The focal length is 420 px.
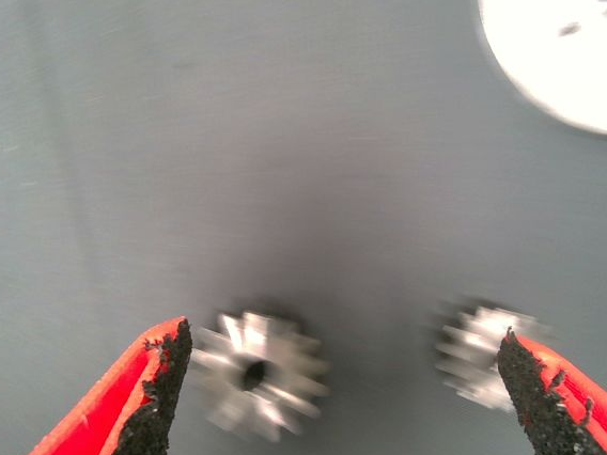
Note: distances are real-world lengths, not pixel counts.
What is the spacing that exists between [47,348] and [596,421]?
204mm

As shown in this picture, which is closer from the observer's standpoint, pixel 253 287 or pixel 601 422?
pixel 601 422

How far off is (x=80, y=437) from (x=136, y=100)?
151 mm

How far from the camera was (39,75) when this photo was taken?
0.178 m

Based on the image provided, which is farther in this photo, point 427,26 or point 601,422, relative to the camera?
point 427,26

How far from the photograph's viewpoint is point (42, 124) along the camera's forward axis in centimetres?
17.9

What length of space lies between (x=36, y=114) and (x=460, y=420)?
0.771ft

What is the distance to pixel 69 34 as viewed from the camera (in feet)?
0.583

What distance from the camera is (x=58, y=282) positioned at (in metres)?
0.184

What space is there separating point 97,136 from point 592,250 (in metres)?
0.229

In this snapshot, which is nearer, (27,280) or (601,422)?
(601,422)

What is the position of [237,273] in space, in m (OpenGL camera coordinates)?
(-0.029, -0.021, -0.187)

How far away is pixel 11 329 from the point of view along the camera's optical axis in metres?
0.184

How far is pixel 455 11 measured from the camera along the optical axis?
0.184m

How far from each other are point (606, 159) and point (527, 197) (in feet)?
0.134

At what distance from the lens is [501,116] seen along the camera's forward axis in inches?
7.40

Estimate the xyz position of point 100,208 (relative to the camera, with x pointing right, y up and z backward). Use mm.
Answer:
(-89, 8, -182)

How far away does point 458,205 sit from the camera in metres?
0.189

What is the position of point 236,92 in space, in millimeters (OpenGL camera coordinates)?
(-29, 58, -182)

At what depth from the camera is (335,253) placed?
0.617ft
